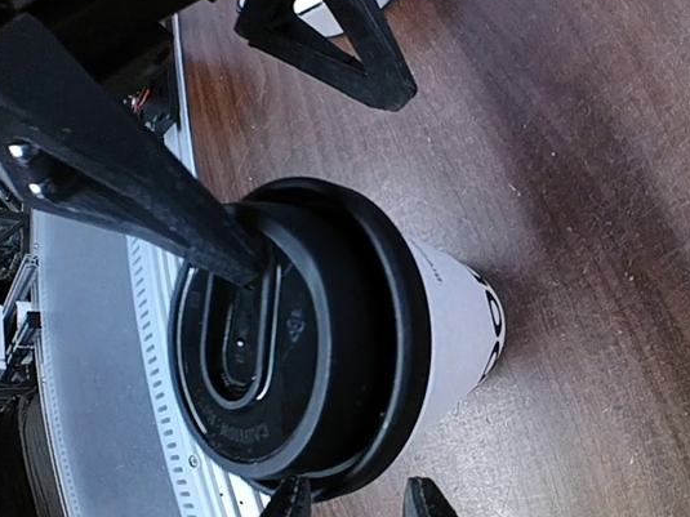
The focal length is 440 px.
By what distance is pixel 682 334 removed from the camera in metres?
0.139

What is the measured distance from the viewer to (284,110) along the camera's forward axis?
0.953 feet

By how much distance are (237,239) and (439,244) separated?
0.137m

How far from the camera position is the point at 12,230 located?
266.1cm

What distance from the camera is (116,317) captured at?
0.414 meters

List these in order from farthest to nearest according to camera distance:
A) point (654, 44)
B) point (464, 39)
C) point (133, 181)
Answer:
point (464, 39) → point (654, 44) → point (133, 181)

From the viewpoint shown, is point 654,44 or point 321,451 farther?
point 654,44

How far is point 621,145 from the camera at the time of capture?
0.531 feet

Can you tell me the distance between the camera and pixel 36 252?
0.669 m

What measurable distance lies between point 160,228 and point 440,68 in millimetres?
181

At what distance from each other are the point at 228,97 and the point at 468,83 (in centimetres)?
20.5

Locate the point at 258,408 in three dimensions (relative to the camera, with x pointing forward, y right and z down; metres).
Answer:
(0.099, -0.021, 0.035)

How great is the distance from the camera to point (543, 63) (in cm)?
18.6

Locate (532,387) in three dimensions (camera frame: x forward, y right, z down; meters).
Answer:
(0.177, 0.083, 0.057)

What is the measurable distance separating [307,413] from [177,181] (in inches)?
2.17

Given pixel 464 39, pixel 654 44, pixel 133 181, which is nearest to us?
pixel 133 181

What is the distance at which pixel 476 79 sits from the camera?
20.8cm

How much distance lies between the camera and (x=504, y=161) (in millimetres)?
196

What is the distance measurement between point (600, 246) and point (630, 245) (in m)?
0.013

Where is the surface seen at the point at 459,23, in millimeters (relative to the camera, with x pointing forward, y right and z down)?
(215, 64, -131)

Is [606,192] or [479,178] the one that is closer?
[606,192]

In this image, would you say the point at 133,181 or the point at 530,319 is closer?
the point at 133,181

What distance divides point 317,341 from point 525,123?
159mm
